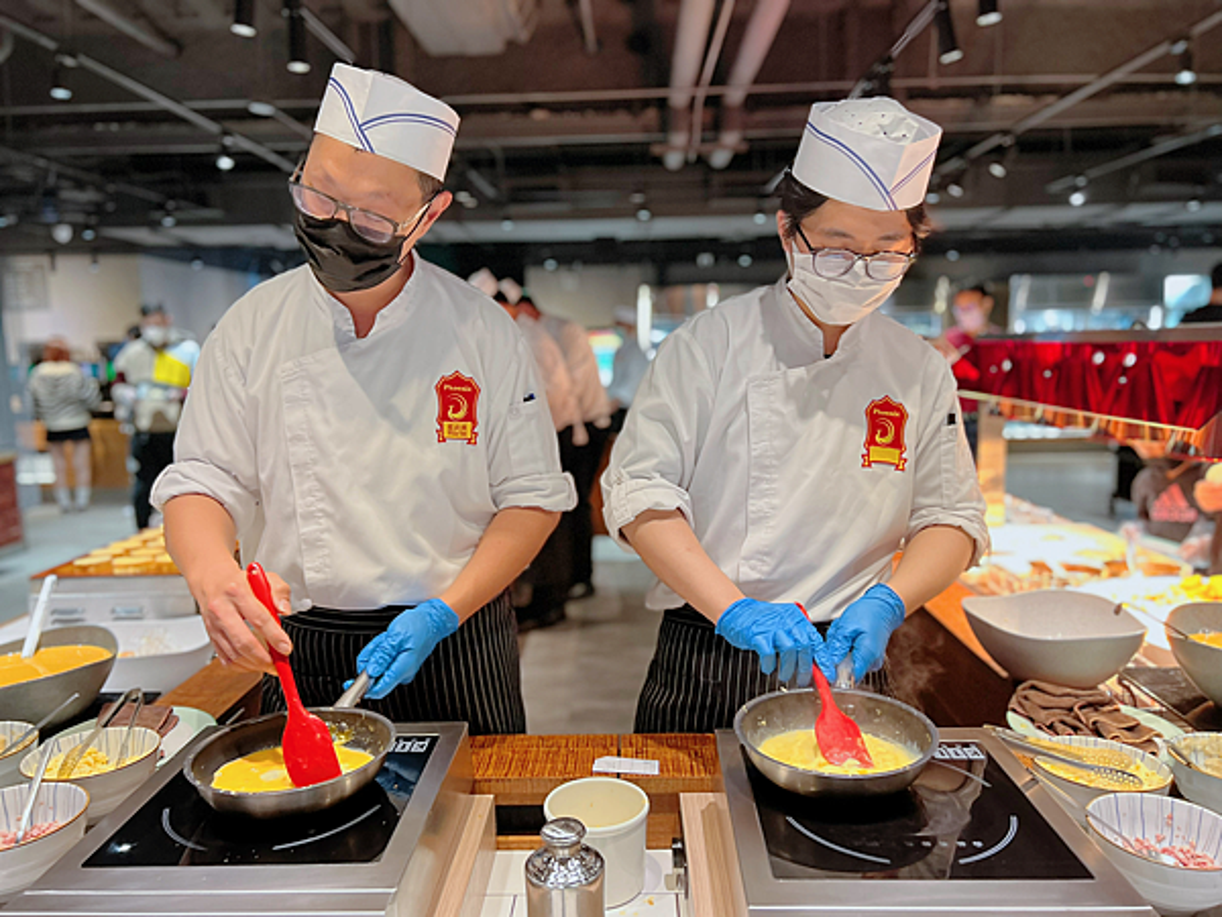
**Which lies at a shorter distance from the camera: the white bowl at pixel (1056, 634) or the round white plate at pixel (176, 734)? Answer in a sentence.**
The round white plate is closest.

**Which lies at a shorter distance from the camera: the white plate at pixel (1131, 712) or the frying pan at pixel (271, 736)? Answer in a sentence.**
The frying pan is closest.

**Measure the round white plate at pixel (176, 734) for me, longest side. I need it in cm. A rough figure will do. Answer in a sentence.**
I'd put the round white plate at pixel (176, 734) at 20 cm.

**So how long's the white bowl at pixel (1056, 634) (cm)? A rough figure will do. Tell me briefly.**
Around 25 cm, longest side.

